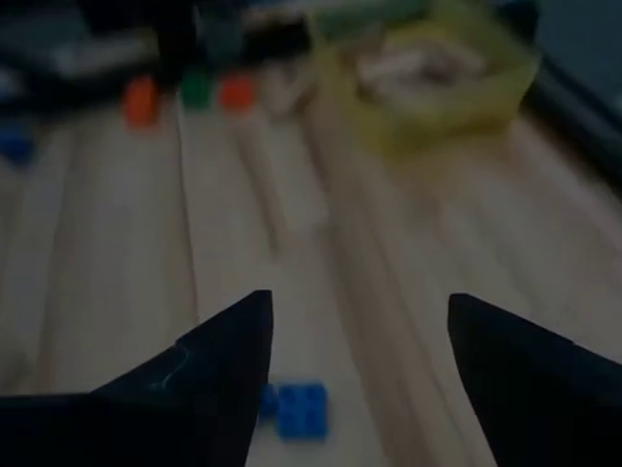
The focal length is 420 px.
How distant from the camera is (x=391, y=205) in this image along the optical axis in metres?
0.40

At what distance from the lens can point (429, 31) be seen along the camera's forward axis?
581 mm

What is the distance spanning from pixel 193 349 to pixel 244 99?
19.44 inches

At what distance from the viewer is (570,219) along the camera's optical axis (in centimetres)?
36.3

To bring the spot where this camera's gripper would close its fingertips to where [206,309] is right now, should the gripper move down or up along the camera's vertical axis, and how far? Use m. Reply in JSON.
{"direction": "down", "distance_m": 0.046}

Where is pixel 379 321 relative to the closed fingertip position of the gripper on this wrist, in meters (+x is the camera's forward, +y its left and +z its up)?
(0.222, -0.040, -0.050)

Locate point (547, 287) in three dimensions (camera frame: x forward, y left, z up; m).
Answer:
(0.327, -0.188, -0.043)

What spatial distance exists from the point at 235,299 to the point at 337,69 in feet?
0.88

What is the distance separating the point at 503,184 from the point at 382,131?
127 mm

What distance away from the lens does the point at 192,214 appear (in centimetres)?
43.2

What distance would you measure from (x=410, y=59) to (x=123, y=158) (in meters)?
0.35

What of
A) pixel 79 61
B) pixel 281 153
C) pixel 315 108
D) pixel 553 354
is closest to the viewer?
pixel 553 354

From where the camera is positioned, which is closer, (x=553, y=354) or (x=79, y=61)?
(x=553, y=354)

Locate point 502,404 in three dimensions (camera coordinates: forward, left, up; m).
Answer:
(0.079, -0.037, -0.033)

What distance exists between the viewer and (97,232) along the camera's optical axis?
436 mm

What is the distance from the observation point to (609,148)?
38.7 cm

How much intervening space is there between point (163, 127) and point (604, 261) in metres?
0.49

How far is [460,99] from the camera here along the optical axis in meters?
0.41

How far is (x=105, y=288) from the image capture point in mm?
390

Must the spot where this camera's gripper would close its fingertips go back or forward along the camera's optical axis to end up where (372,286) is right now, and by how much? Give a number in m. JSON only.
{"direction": "forward", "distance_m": 0.243}

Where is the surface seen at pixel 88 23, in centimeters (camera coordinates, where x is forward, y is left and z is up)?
(82.9, 43.3, 40.8)

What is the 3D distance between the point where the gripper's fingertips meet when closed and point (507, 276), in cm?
27.2

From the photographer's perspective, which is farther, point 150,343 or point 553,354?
point 150,343

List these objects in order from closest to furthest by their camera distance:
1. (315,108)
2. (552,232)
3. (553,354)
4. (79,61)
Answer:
(553,354) → (552,232) → (315,108) → (79,61)

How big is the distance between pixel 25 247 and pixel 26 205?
66 millimetres

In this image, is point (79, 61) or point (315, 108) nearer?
point (315, 108)

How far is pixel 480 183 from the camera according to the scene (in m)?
0.40
